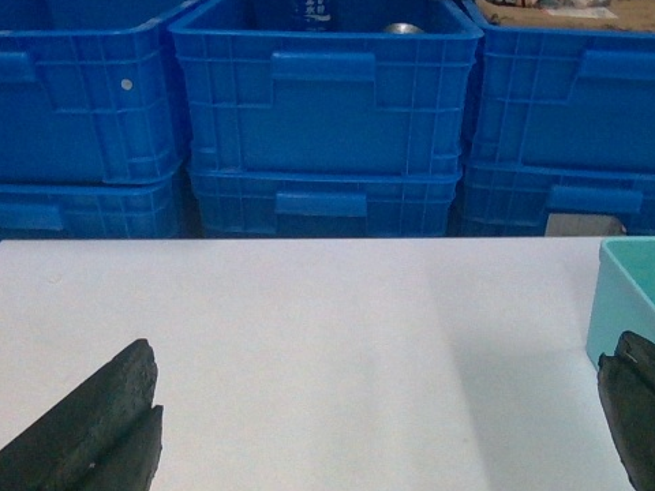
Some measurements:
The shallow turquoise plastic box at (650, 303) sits 0.314m from the gripper's fingertips.
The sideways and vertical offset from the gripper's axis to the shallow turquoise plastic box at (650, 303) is 0.191m to the right and 0.152m down.
